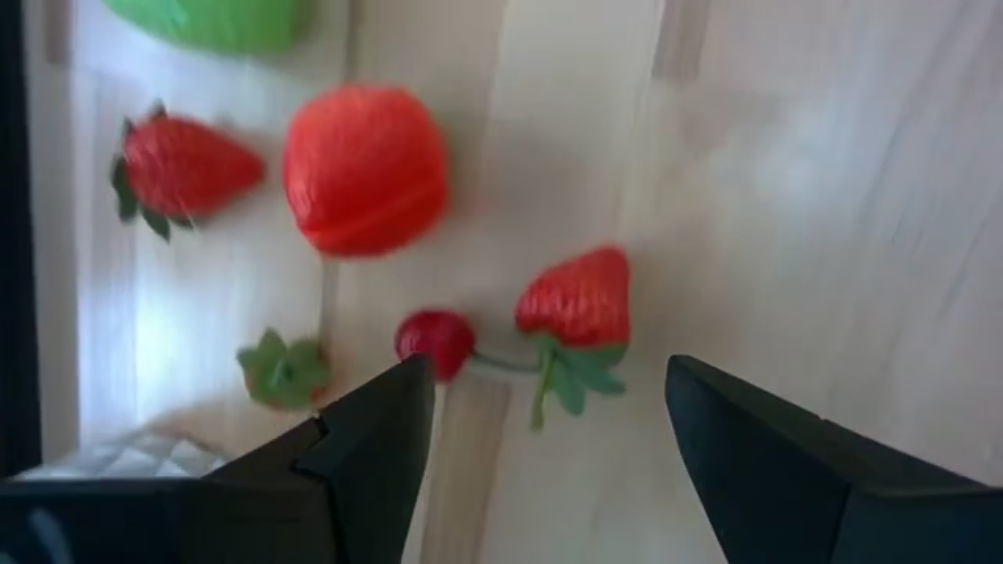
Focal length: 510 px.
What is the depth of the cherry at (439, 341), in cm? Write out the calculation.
True size: about 2.2 cm
Endpoints: (403, 321), (467, 357)
Size in the image = sqrt((467 - 403)^2 + (357 - 321)^2) = 73 px
Depth = focal length * true size / size in the image = 510 * 2.2 / 73 = 15.4 cm
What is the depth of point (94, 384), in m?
0.211
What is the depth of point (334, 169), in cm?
12.3
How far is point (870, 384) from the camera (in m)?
0.136
